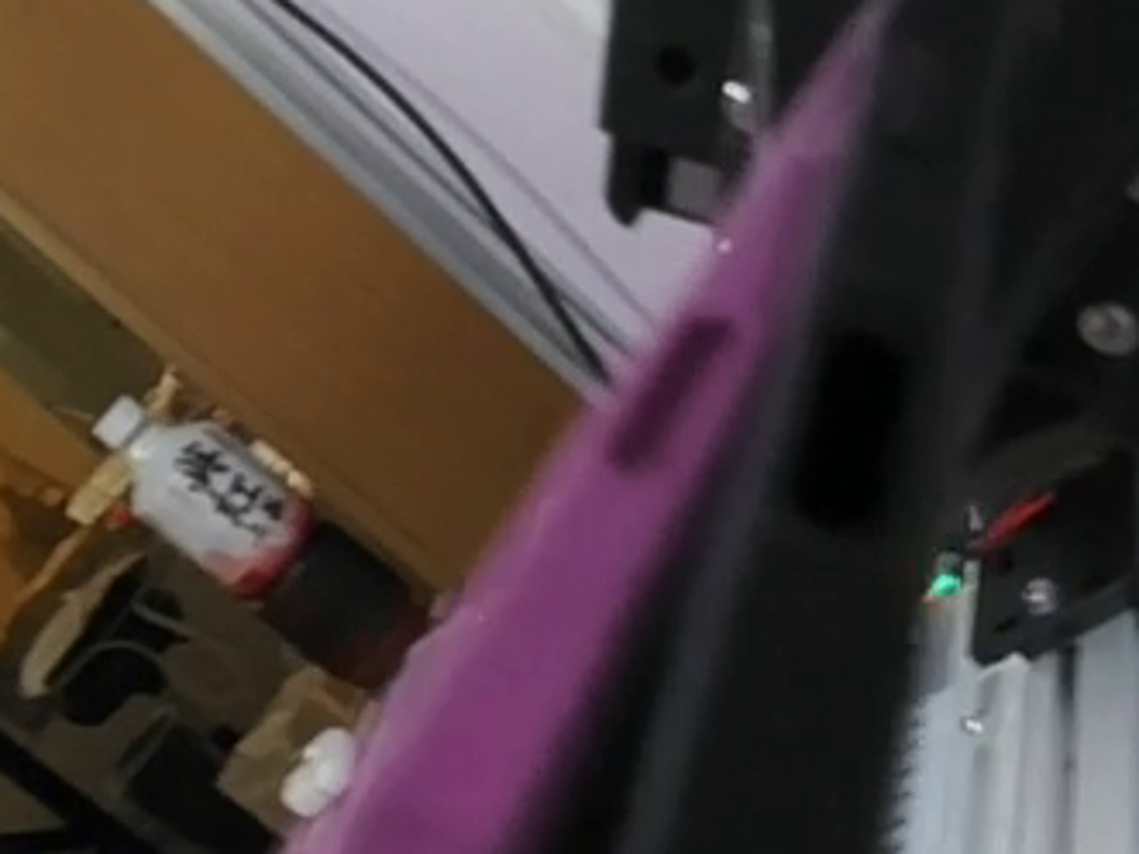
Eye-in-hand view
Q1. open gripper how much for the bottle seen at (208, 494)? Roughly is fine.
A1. Approximately 3 inches.

